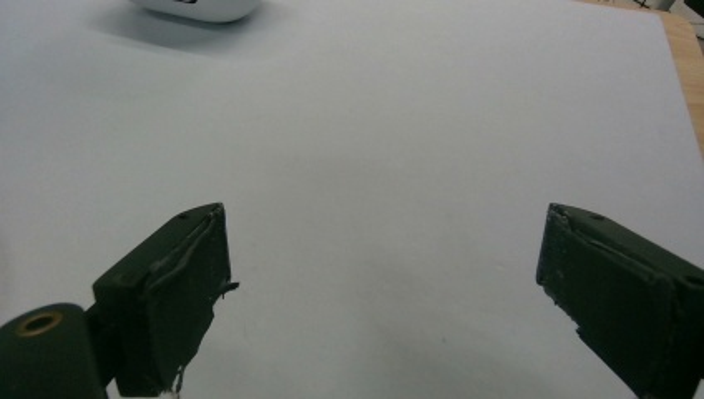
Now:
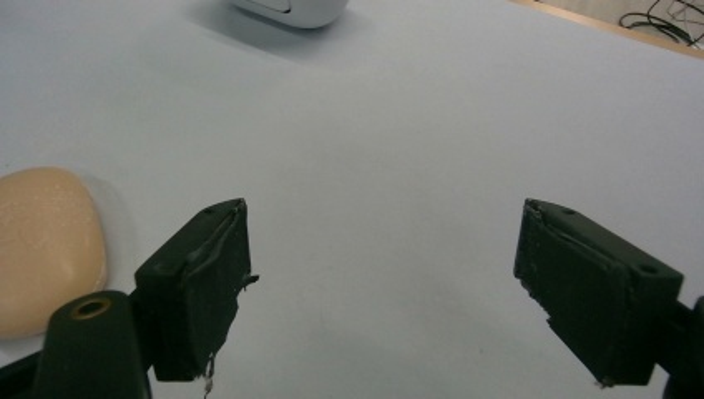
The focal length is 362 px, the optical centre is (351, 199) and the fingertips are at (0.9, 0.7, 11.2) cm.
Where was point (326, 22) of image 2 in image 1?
[243, 14]
